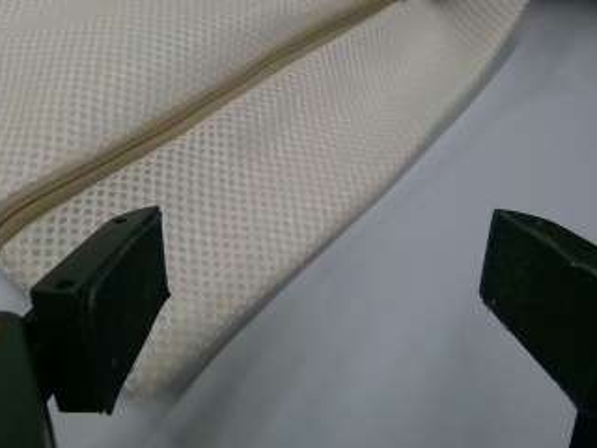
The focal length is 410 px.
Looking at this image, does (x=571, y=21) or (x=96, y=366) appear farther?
(x=571, y=21)

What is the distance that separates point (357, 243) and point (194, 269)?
0.065 meters

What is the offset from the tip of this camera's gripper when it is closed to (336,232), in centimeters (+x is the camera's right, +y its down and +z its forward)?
(1.0, 0.1, 5.5)

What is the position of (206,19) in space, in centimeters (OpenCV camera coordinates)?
(-4.7, -10.3, 20.1)

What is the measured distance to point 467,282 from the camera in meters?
0.167

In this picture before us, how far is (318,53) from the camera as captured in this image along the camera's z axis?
0.214 meters

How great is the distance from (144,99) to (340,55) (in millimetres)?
106

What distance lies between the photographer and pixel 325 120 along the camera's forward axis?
0.196m

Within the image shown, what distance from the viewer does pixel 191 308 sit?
138mm

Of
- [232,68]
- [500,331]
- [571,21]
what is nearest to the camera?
[500,331]

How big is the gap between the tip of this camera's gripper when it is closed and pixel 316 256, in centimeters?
4.9

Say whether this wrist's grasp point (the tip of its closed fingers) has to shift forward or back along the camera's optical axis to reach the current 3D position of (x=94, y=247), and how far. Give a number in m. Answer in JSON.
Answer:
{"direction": "back", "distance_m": 0.033}

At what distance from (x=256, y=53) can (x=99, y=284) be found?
168 mm

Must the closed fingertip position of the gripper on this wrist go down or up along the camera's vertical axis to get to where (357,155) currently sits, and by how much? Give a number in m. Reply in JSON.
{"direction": "up", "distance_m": 0.033}

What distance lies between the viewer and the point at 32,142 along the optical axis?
6.15 inches

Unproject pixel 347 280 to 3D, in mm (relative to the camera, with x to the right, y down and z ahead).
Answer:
(19, 22, 157)

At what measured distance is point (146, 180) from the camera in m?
0.161

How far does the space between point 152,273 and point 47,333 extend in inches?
1.09

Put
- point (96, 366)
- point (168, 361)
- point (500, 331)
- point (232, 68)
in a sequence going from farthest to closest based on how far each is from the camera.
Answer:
point (232, 68)
point (500, 331)
point (168, 361)
point (96, 366)

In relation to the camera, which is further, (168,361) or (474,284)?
(474,284)

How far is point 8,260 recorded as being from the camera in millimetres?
137

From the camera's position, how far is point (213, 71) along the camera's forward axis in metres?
0.192

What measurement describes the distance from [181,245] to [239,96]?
8.2 cm

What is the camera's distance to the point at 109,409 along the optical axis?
0.233 ft

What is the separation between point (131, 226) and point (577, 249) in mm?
90

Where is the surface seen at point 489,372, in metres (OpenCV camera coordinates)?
(0.070, 0.054, 0.150)
